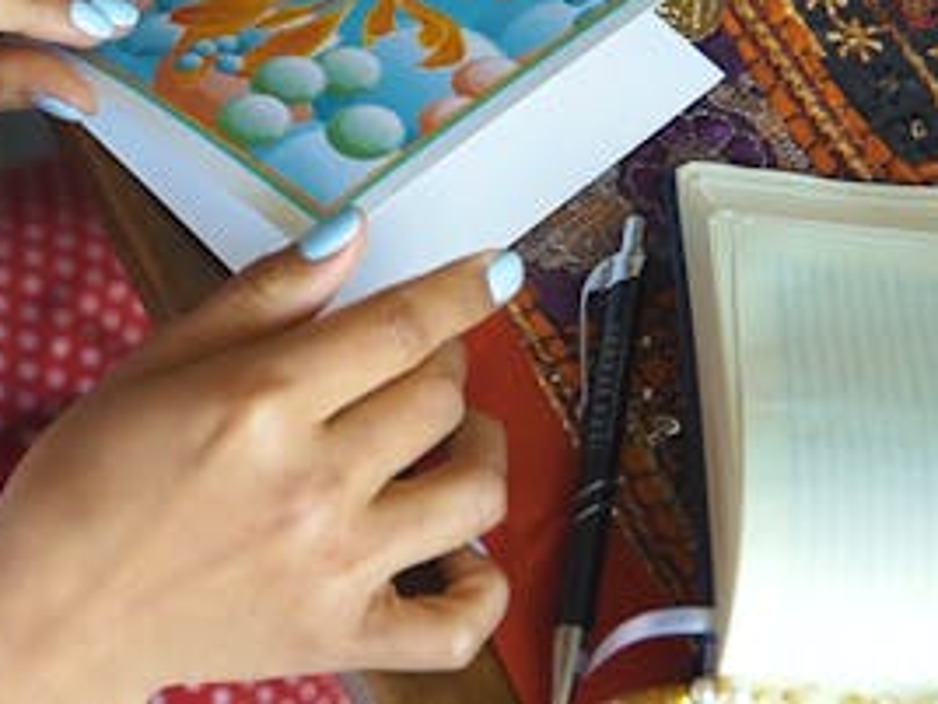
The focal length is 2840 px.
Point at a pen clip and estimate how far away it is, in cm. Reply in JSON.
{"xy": [607, 281], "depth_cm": 60.3}
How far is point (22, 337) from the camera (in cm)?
75.4
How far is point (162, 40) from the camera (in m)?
0.635
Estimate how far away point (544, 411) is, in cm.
59.6
